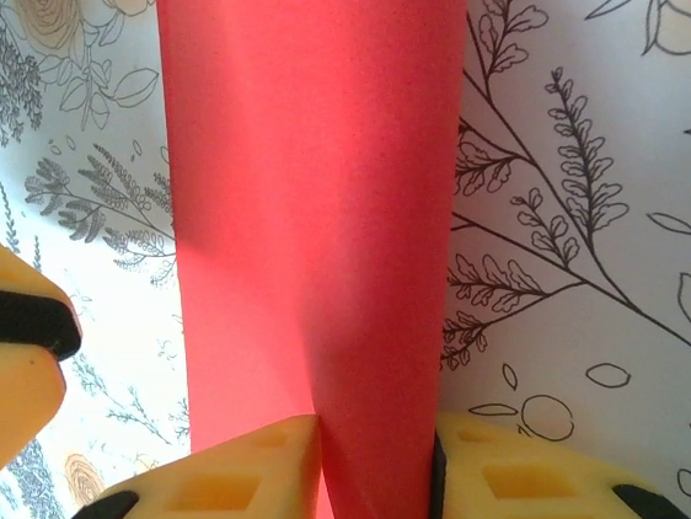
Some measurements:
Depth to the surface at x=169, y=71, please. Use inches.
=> ~4.6 in.
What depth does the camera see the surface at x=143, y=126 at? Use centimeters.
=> ~12.9 cm.
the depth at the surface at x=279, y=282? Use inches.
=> ~3.9 in.
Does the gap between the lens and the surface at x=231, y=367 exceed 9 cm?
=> Yes.
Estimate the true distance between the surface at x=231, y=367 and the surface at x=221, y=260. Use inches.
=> ~1.1 in.
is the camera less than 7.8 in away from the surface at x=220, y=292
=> Yes.
